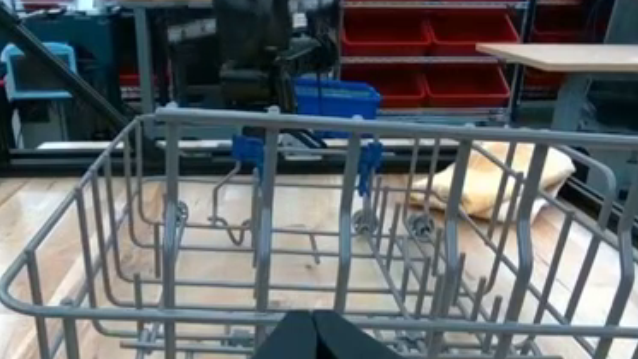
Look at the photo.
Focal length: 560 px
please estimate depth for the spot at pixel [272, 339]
0.09 metres
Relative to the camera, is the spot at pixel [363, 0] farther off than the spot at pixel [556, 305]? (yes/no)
yes
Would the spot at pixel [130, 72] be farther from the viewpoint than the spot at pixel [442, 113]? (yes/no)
no
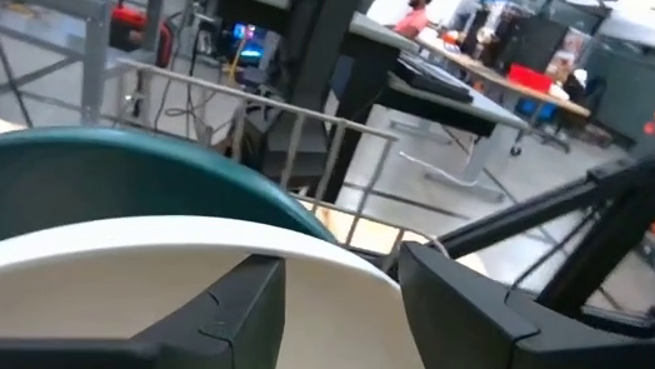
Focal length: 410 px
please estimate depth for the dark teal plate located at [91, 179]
0.14 metres
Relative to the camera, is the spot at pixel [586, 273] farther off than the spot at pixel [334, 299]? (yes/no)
yes
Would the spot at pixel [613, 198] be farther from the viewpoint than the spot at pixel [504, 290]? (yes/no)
yes
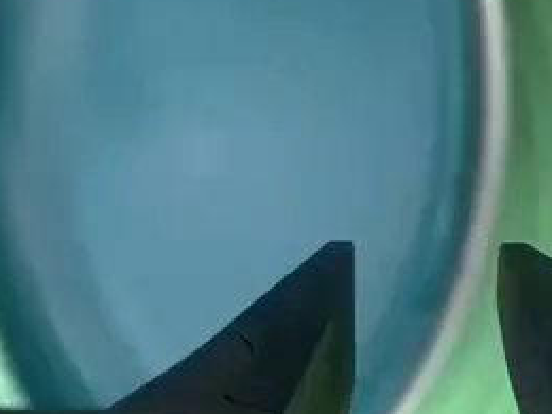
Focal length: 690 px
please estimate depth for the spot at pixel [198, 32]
0.19 metres
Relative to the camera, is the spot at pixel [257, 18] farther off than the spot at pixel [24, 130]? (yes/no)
no
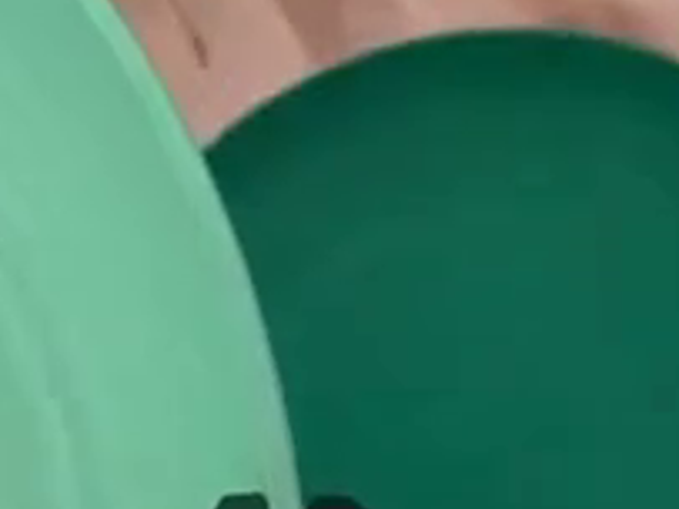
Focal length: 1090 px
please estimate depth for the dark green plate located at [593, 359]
0.36 metres
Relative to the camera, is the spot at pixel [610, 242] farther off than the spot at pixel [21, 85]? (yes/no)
yes
